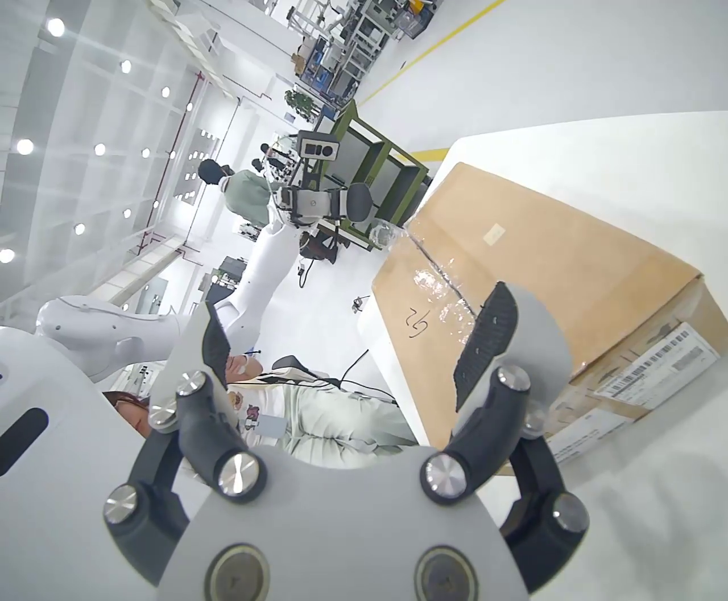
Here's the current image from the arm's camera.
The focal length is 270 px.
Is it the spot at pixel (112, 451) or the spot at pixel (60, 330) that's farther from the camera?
spot at pixel (60, 330)
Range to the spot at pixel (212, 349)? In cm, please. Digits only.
9.9
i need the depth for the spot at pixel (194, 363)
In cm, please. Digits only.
9.0
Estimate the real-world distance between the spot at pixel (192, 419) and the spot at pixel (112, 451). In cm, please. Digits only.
33.0
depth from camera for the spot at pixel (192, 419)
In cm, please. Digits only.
6.7
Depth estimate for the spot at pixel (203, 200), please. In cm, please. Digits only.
591.2
